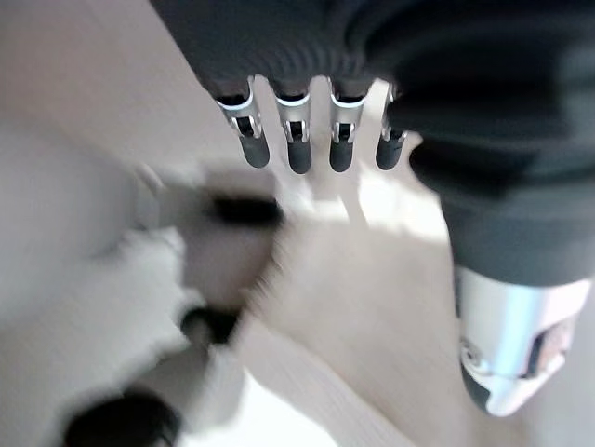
Let me check the distance from point (555, 95) to point (513, 304).
1) 6.9cm
2) 3.1cm
-> 1
Point (555, 95) vs point (187, 33): is the first one farther from the camera?
1) Yes
2) No
-> 2
For this image, determine the depth of point (218, 92).
1) 22.8cm
2) 10.9cm
-> 2
